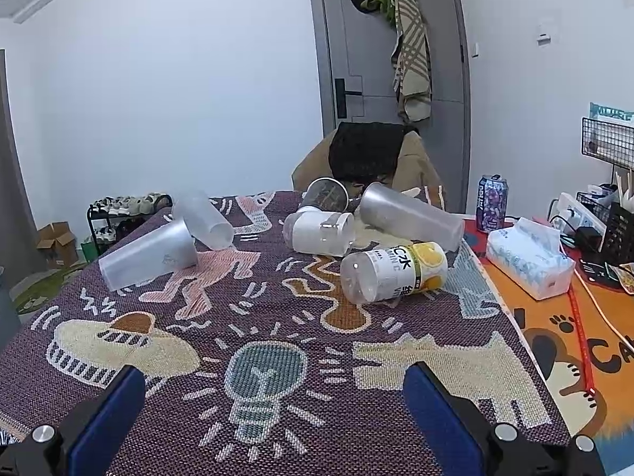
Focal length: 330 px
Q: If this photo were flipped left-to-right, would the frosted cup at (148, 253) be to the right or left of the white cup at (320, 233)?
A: Right.
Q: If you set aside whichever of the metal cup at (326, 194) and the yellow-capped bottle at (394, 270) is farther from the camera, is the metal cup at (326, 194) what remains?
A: No.
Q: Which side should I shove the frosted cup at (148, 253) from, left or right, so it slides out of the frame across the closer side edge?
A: Right.
